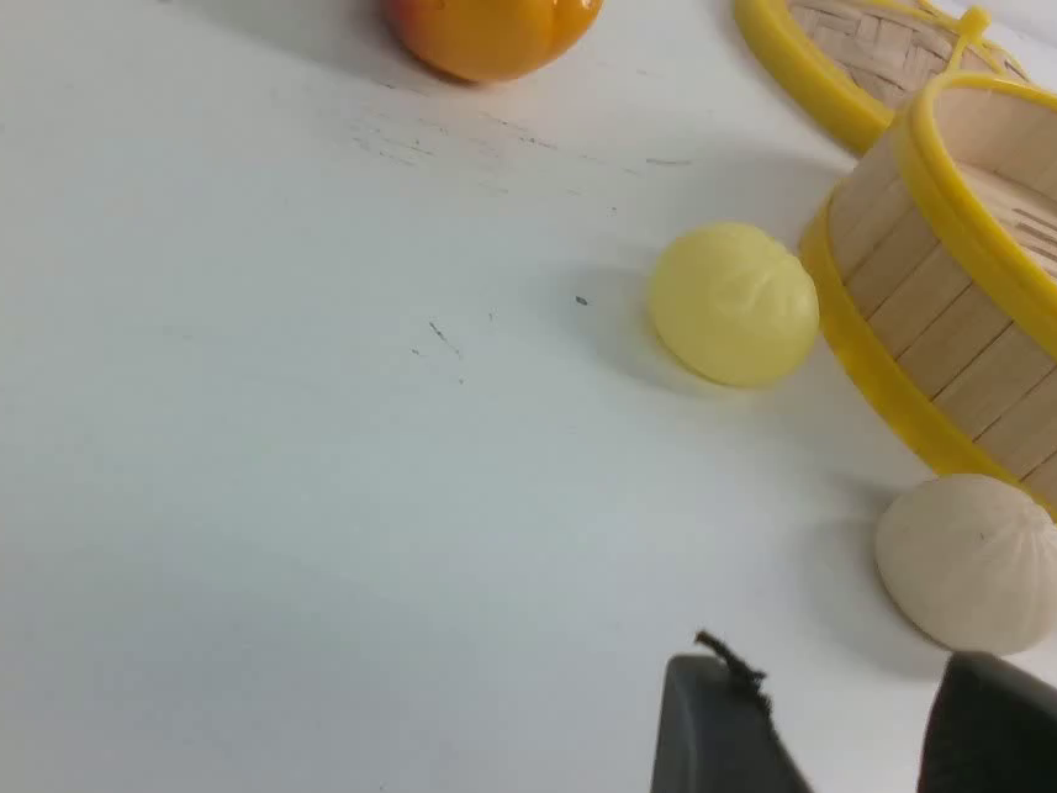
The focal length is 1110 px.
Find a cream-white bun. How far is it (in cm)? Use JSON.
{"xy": [973, 564], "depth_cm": 29.3}
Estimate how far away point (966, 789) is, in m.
0.105
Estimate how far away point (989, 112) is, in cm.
46.3
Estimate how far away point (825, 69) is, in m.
0.531
